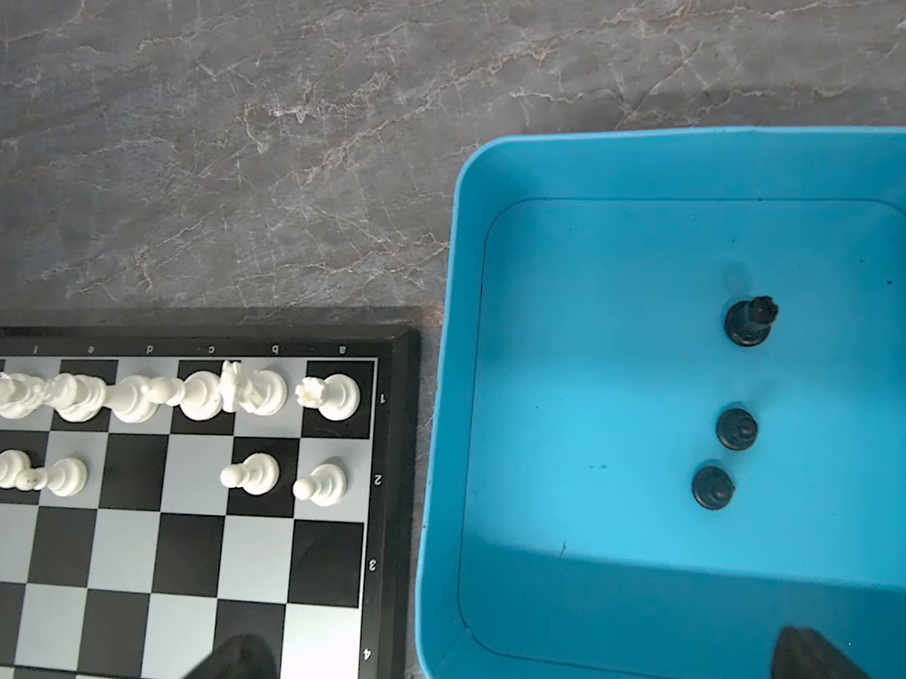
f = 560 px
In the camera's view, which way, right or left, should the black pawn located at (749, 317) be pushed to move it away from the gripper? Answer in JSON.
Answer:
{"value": "right"}
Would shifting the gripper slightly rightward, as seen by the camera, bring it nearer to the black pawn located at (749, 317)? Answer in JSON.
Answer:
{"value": "yes"}
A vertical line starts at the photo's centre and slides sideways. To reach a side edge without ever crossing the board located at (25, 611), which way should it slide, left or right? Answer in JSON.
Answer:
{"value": "right"}
